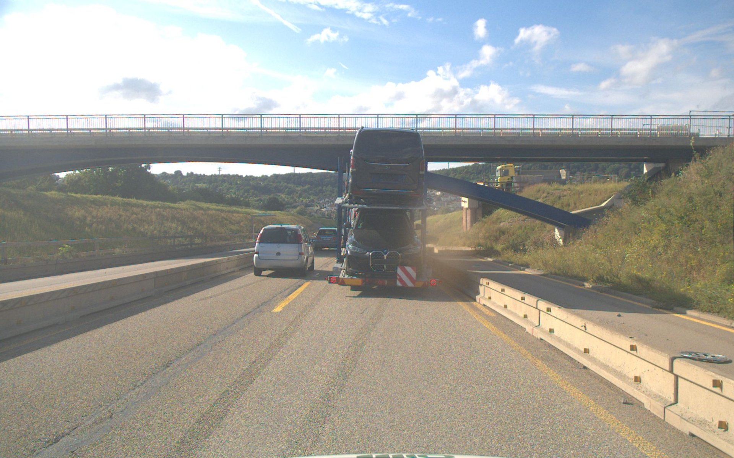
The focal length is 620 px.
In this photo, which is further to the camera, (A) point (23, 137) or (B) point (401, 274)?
(A) point (23, 137)

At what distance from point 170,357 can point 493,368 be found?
371cm

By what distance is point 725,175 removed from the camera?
79.3 ft

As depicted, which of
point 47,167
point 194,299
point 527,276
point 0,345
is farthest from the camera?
point 47,167

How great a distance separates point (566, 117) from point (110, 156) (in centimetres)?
3037

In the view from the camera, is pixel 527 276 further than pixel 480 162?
No

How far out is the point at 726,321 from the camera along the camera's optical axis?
34.4 ft

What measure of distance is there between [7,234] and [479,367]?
259ft

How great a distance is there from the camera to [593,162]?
1908 inches

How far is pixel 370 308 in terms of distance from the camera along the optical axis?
38.9 ft

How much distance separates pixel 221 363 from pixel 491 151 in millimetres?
36771

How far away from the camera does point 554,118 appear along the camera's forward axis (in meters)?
39.2

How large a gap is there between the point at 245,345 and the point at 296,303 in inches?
179

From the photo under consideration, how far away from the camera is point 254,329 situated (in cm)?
925

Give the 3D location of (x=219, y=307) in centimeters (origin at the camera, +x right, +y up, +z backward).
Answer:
(-290, -149, -1168)

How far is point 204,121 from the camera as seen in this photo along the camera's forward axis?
3935 centimetres

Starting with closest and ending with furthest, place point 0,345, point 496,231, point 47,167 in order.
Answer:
point 0,345 → point 47,167 → point 496,231

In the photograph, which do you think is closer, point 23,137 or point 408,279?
point 408,279

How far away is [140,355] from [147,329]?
2.02 m

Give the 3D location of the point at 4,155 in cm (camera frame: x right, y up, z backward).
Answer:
(-2510, 456, -4199)

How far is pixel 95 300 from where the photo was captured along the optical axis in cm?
1072

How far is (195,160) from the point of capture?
4709 centimetres

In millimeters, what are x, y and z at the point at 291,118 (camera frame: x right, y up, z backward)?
(-5181, 6470, -39366)
